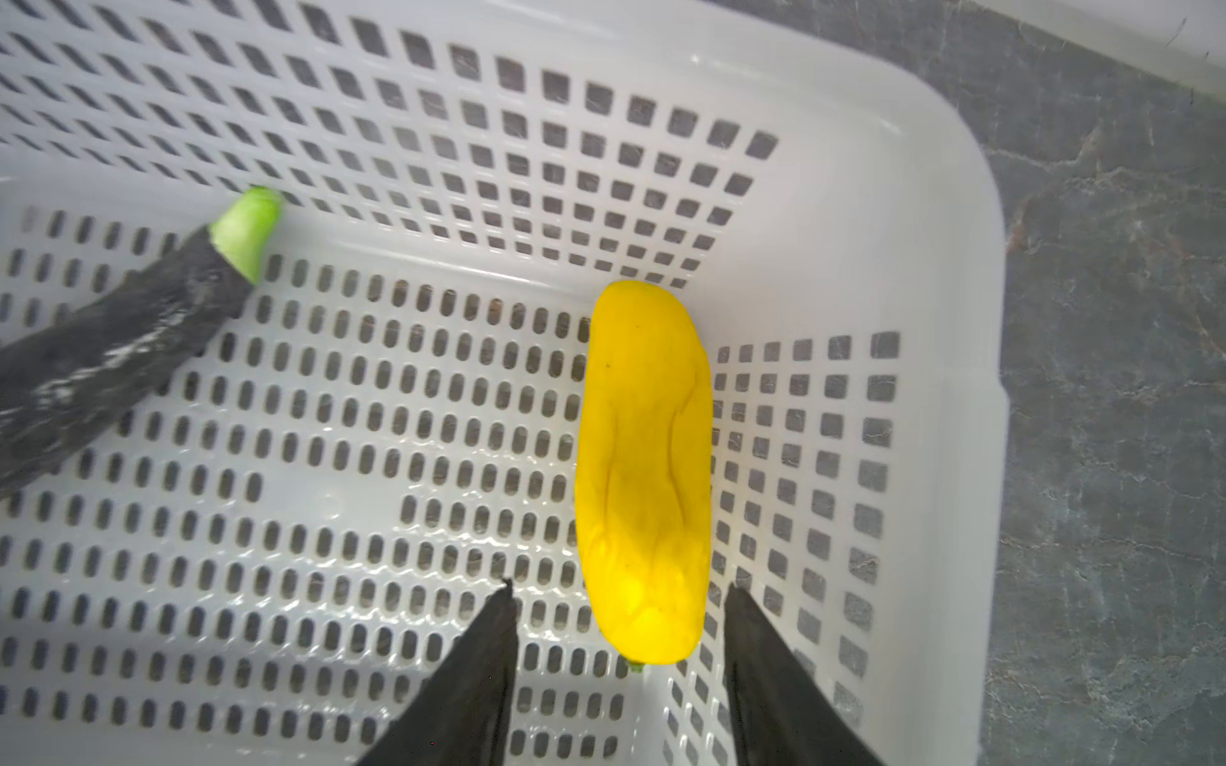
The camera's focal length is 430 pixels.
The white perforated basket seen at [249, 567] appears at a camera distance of 17 centimeters.
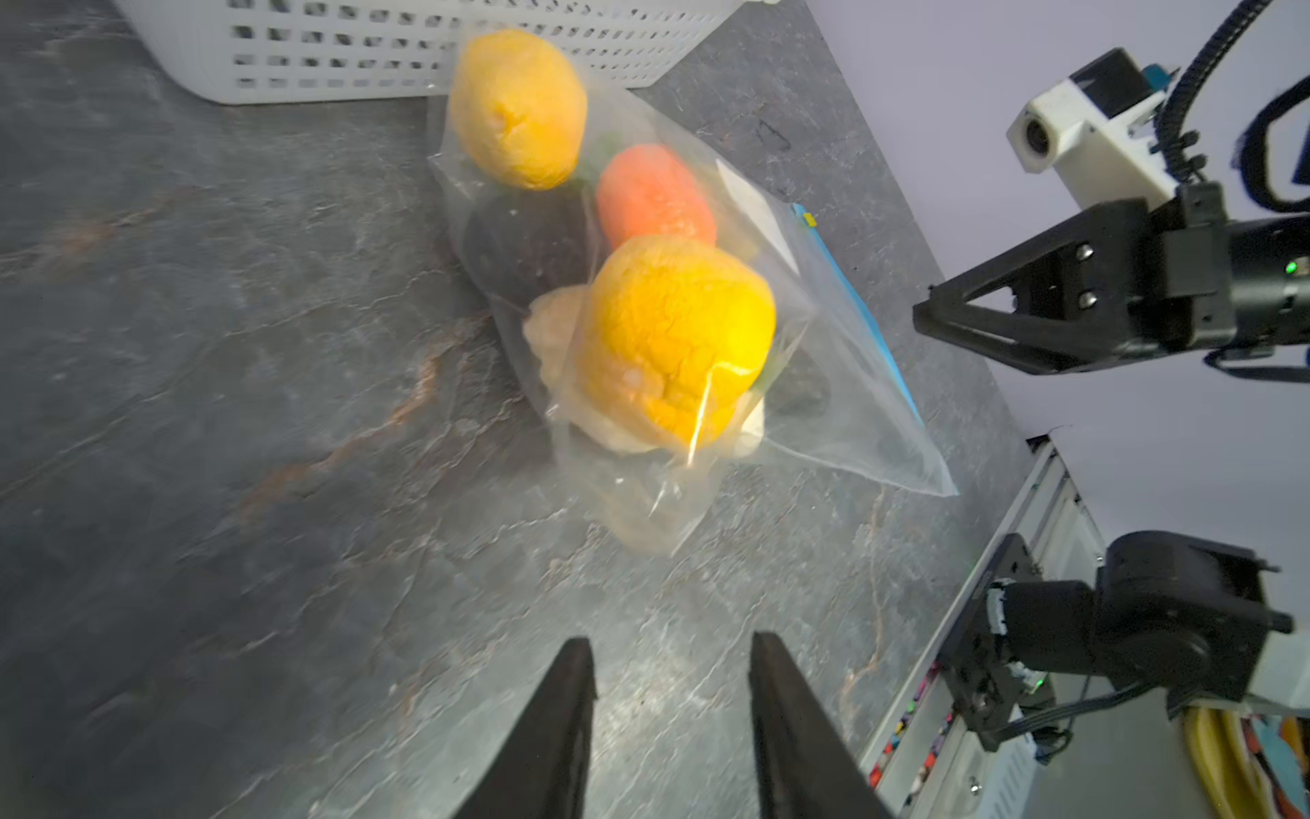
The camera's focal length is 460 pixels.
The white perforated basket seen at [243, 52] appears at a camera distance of 17 centimeters.
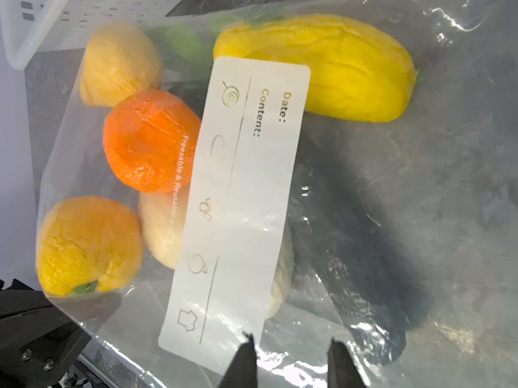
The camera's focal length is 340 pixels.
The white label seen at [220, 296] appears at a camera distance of 15 centimeters.
